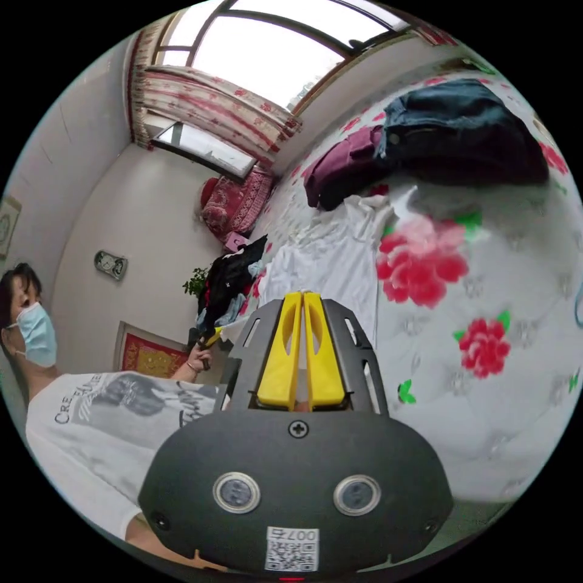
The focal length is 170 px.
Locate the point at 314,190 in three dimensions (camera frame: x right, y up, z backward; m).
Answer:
(0.101, 0.486, -0.689)

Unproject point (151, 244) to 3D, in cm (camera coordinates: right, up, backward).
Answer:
(-214.5, 81.1, -201.1)

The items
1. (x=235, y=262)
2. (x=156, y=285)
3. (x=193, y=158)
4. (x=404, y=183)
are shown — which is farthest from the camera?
(x=156, y=285)

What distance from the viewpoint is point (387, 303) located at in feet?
1.144

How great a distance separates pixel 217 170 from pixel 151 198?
45.96 inches

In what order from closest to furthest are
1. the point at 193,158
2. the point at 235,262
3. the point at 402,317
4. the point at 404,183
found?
the point at 402,317
the point at 404,183
the point at 235,262
the point at 193,158

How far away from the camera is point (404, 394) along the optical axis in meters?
0.241

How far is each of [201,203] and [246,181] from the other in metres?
0.727

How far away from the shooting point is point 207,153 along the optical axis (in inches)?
70.88

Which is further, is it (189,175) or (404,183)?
(189,175)

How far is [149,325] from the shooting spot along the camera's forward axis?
6.961 ft

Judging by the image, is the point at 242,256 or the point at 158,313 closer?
the point at 242,256

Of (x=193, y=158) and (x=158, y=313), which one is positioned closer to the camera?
(x=193, y=158)

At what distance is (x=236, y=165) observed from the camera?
79.56 inches

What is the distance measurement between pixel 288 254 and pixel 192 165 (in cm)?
280.7

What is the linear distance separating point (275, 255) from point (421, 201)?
86.5 centimetres

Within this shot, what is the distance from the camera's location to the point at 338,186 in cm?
59.9

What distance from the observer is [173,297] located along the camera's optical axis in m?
2.277

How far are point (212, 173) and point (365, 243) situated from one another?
301.4 centimetres

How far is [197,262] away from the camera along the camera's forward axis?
2.399 meters

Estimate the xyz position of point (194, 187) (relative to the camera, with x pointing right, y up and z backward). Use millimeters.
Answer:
(-1569, 1762, -2154)

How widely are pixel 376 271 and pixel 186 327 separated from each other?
9.111ft

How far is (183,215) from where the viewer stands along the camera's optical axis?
2.167 m
